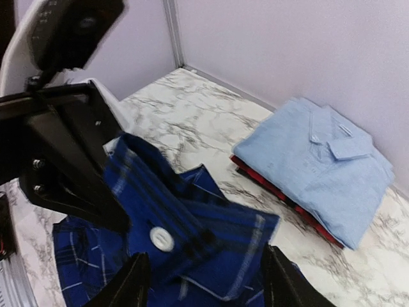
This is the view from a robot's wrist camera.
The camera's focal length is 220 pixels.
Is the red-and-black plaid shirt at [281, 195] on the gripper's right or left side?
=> Pretty sure it's right.
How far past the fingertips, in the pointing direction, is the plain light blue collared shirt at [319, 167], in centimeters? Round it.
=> The plain light blue collared shirt at [319, 167] is 22 cm ahead.
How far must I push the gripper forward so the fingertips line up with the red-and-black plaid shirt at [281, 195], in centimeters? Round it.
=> Around 22 cm forward.
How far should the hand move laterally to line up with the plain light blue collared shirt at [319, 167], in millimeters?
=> About 202 mm right, I think.
